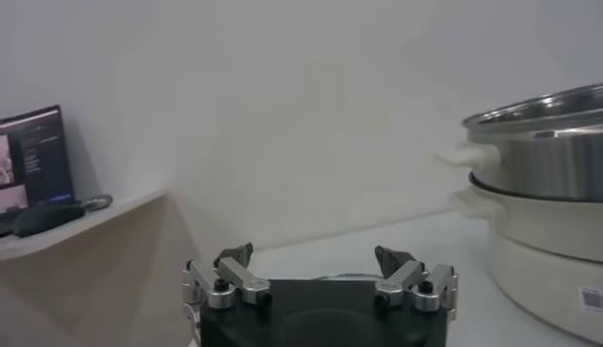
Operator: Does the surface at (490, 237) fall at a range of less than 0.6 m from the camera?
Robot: yep
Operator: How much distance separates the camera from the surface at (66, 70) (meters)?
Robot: 0.743
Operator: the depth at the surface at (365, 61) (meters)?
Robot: 0.662
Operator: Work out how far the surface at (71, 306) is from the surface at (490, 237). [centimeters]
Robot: 106.8
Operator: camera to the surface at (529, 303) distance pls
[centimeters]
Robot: 33.9
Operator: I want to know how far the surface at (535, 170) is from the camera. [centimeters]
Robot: 27.8
